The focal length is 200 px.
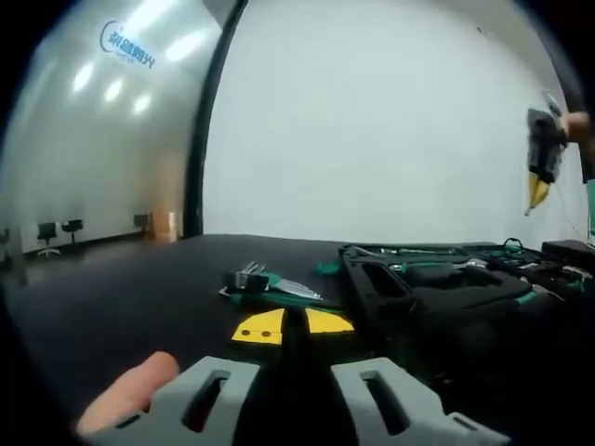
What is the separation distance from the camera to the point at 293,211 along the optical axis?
0.635 m

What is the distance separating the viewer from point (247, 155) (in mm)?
632

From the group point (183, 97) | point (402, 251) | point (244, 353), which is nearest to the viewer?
point (244, 353)

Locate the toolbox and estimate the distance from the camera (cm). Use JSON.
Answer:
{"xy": [437, 279], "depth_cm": 18.5}

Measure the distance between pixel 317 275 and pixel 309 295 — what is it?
3.74 inches

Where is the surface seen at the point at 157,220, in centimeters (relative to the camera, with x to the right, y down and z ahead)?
(-45.0, -0.8, 49.7)

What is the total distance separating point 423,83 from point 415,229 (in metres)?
0.605

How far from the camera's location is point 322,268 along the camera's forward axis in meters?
0.309

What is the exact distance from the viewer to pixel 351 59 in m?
0.557

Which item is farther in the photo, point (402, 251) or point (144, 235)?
point (144, 235)

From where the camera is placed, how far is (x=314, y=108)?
59.5cm

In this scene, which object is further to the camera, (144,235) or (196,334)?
(144,235)

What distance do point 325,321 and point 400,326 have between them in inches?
2.19

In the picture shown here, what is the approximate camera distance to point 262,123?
0.617 metres

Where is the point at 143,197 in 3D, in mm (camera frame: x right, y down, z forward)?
(-453, -74, 428)

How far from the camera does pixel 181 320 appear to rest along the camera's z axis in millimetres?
140

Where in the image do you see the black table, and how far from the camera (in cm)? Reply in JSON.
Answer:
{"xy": [138, 288], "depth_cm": 17.7}

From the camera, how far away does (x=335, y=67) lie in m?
0.569

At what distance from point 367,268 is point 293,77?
27.81 inches
